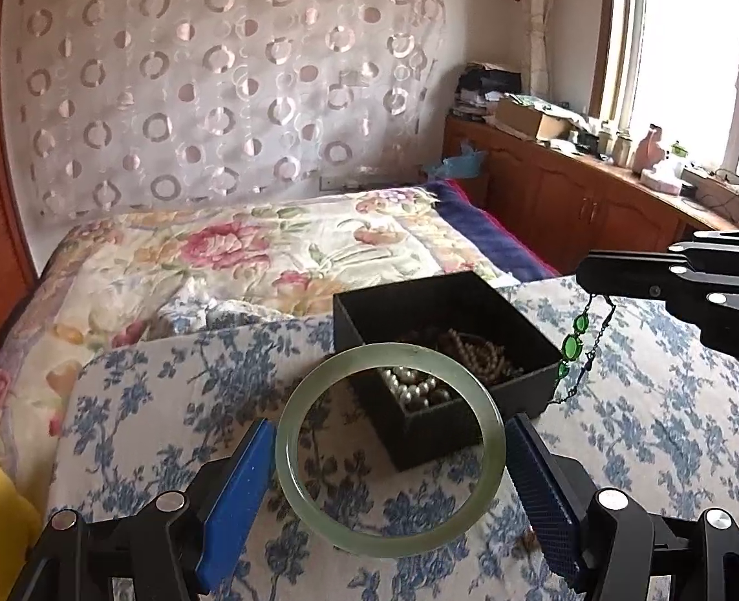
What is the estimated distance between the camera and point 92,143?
1507 mm

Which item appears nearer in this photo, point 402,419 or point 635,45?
point 402,419

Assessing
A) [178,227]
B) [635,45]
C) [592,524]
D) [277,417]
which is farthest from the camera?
[635,45]

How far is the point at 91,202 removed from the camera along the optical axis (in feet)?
5.412

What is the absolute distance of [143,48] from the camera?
54.18 inches

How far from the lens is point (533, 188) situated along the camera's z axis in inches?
65.73

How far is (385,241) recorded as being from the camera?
115.5 centimetres

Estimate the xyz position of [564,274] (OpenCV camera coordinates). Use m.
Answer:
(0.846, -0.120, 1.590)

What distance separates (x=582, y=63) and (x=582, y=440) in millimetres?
2128

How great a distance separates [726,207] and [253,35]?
2.215 m

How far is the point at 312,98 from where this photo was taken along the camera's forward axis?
1.853 m

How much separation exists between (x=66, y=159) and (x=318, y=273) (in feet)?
5.332

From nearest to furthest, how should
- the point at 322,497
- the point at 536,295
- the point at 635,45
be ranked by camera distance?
the point at 322,497, the point at 536,295, the point at 635,45

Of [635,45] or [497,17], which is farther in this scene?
[497,17]

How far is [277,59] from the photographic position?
5.478 ft

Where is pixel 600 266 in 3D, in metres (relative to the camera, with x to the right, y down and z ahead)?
(0.102, -0.016, 0.155)

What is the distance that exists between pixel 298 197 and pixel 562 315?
1.916m

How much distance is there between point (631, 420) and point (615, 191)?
132.6 centimetres

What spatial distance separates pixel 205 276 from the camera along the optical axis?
3.137 feet

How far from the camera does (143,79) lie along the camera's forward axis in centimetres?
146.0

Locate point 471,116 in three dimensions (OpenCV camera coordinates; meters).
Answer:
(0.560, -1.051, 2.035)

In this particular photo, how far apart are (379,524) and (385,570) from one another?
0.030m

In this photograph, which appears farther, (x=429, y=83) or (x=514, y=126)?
(x=429, y=83)
